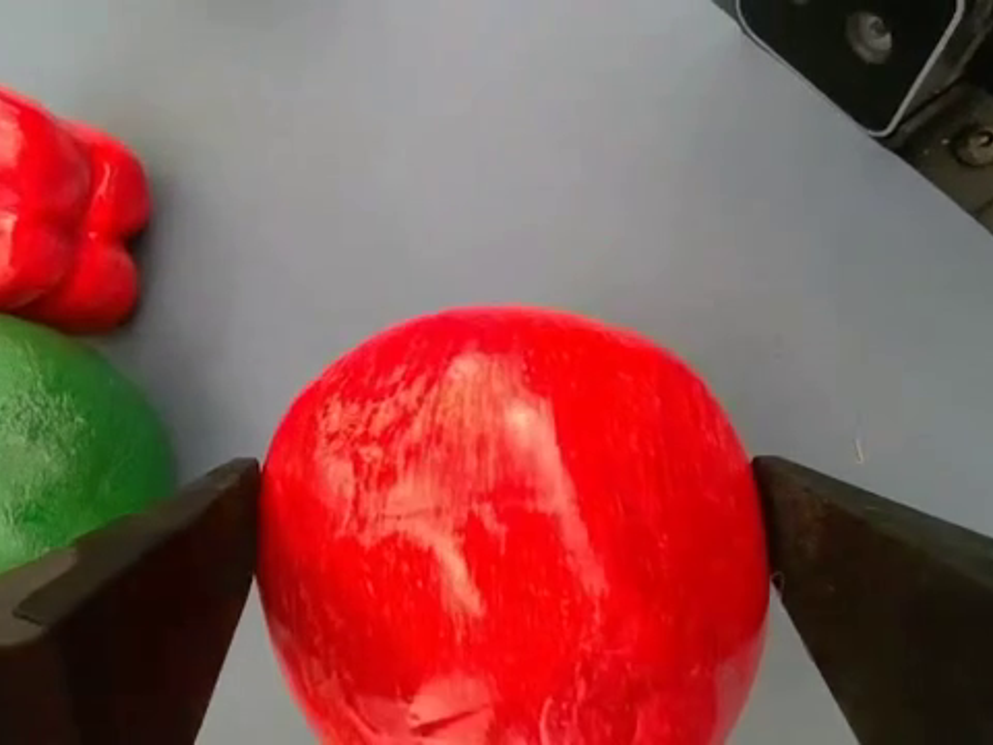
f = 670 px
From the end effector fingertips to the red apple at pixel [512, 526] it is 3 cm.
